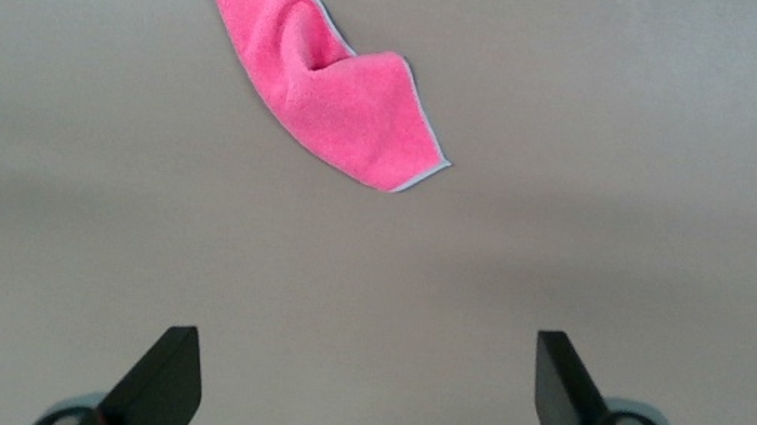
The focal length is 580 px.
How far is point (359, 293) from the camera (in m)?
0.59
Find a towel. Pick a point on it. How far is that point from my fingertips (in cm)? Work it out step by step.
Where the fingertips would meet: pixel (373, 342), depth ≈ 16.4 cm
Towel: pixel (326, 77), depth ≈ 53.6 cm
Forward = object depth - fingertip depth = 53.6 - 16.4 = 37.2 cm
Right of the fingertips ≈ -6.8 cm
Down from the fingertips ≈ -11.2 cm
Straight-line distance = √(forward² + right² + down²) = √(37.2² + (-6.8)² + (-11.2)²) = 39.4 cm
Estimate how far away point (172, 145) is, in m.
0.56
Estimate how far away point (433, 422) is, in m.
0.61
